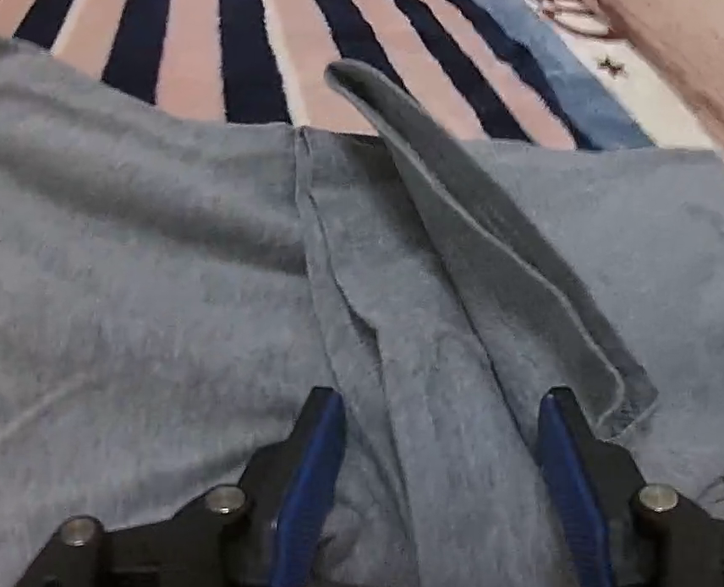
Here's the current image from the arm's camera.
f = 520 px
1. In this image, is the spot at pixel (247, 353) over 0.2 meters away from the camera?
no
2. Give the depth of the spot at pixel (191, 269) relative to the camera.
0.159 meters
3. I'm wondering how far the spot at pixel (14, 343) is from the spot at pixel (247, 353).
0.069 meters
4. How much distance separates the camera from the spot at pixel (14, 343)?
0.120 meters
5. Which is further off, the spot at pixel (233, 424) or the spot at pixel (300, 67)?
the spot at pixel (300, 67)
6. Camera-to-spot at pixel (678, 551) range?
0.059 meters
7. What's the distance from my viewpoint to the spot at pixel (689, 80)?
0.382 meters
